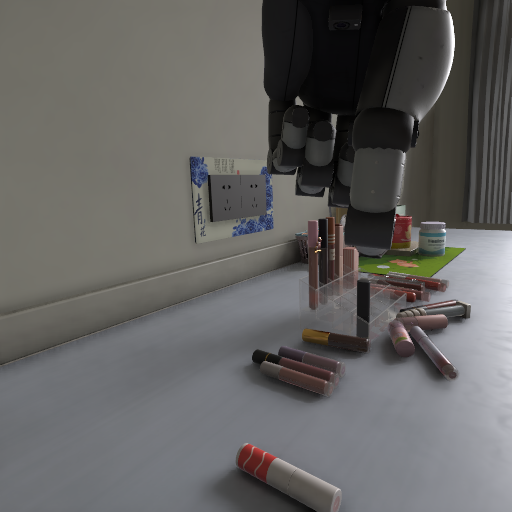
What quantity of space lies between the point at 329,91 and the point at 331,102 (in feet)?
0.037

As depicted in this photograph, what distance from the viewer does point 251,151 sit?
0.791 meters

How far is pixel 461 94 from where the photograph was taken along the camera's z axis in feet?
6.166

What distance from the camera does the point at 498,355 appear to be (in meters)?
0.413

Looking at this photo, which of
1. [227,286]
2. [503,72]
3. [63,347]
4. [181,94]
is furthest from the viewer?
[503,72]

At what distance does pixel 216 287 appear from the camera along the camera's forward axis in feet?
2.339

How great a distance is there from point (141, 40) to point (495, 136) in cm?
176.4

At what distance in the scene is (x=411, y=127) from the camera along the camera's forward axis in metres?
0.228

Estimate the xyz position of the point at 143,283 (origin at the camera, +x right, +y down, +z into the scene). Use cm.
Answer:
(-17.5, 4.3, 58.0)

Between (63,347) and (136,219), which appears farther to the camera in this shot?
(136,219)

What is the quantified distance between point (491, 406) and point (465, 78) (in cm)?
202.3

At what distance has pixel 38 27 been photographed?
17.74 inches

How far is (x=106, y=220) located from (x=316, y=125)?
369 mm

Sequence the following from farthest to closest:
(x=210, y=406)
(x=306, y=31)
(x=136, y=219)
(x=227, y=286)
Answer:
(x=227, y=286) > (x=136, y=219) > (x=210, y=406) > (x=306, y=31)

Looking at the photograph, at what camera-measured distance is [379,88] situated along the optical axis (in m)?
0.228

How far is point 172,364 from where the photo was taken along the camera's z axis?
42.1 centimetres

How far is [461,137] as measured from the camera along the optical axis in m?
1.911

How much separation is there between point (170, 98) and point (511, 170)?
1.740m

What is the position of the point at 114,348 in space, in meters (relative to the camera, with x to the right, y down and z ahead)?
(-0.178, 0.117, 0.470)

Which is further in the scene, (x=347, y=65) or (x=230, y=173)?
(x=230, y=173)

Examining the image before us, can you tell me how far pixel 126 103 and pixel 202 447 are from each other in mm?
481

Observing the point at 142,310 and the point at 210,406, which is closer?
the point at 210,406

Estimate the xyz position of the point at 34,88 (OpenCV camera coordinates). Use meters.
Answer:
(-0.269, -0.203, 0.453)
